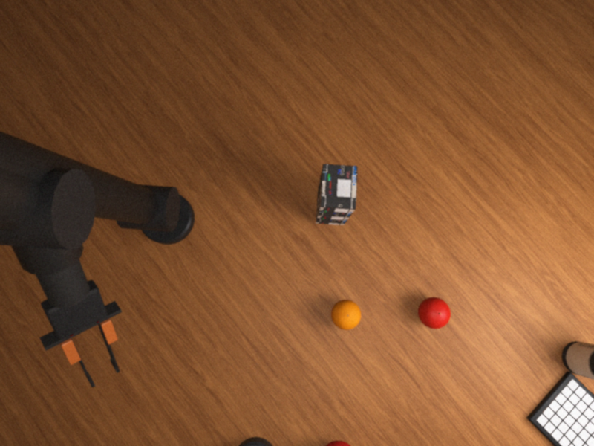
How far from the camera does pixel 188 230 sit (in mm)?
892

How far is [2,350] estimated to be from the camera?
87.0 centimetres

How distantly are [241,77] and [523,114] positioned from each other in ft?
2.134

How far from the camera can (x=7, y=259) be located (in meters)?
0.900

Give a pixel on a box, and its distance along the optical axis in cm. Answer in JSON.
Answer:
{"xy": [336, 194], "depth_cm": 73.0}

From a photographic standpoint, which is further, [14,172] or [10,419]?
[10,419]

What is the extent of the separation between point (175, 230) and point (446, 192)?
59.2 centimetres

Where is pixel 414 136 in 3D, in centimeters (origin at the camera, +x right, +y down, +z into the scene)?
(26.6, -19.5, 94.5)

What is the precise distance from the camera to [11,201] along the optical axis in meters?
0.369

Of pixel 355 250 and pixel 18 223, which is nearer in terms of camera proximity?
pixel 18 223

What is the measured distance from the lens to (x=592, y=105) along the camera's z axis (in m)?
0.957

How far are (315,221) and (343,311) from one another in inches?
7.98

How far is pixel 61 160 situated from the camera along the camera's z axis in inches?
17.74

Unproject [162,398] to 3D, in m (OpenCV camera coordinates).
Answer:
(-0.275, 0.357, 0.855)

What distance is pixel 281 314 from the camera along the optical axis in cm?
88.2

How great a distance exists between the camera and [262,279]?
0.893 meters

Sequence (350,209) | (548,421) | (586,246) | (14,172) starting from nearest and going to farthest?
(14,172)
(350,209)
(548,421)
(586,246)

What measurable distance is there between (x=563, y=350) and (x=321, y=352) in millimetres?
499
